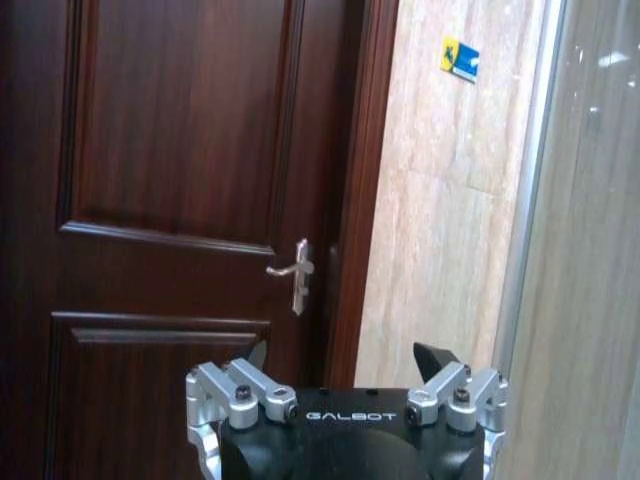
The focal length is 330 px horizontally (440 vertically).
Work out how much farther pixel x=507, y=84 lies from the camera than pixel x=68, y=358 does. approx. 260 millimeters
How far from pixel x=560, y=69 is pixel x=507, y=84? approx. 157 millimeters
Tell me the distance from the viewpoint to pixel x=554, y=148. approx. 924 millimeters
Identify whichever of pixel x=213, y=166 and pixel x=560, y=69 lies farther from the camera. pixel x=560, y=69
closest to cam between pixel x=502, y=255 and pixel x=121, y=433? pixel x=121, y=433
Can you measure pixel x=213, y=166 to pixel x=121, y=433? approx. 496 millimeters
